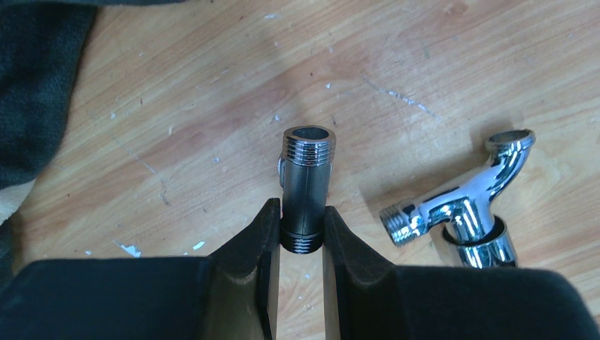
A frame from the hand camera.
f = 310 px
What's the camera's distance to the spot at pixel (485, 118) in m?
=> 0.145
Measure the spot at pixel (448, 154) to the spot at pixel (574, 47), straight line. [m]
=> 0.069
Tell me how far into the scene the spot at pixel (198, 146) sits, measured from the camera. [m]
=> 0.158
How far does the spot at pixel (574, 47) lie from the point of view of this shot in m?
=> 0.134
